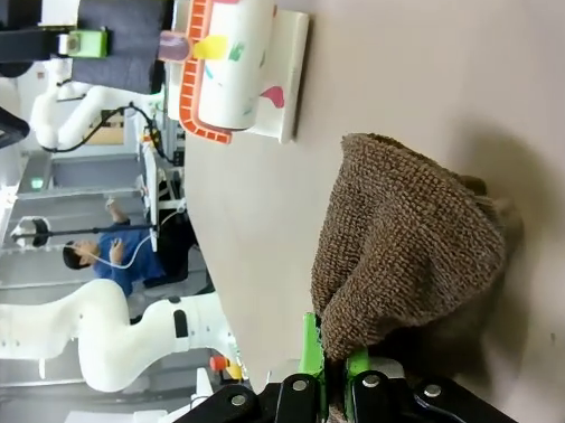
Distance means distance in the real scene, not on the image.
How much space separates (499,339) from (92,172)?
18.779 ft

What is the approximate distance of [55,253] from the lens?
12.556ft

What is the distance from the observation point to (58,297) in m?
3.353

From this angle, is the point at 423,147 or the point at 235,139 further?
the point at 235,139

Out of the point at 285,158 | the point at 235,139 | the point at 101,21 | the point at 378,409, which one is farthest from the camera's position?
the point at 235,139

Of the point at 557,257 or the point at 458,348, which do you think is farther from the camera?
the point at 458,348

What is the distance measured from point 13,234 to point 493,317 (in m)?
2.341

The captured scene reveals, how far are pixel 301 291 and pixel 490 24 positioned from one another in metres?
0.255

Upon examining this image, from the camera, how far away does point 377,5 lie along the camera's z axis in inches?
8.52

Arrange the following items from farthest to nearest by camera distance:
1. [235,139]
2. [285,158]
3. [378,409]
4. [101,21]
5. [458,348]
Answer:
[235,139], [285,158], [101,21], [458,348], [378,409]

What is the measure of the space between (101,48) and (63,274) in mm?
3952

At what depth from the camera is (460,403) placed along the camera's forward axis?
0.279 ft

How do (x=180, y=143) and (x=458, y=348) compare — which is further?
(x=180, y=143)

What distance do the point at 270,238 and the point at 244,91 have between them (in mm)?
168

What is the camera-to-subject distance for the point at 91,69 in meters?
0.296

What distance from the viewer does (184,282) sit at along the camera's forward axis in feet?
9.398

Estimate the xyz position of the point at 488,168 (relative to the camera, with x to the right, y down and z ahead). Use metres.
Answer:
(0.089, -0.019, 0.160)

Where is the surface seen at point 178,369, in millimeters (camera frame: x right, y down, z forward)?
(-881, 1364, 3254)

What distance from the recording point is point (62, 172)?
498.8 centimetres

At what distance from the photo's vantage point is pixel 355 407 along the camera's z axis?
0.292 feet

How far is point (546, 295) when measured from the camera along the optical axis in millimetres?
134

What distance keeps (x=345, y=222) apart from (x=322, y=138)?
182mm

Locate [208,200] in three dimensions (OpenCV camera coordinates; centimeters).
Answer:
(-11.6, -1.7, 63.8)
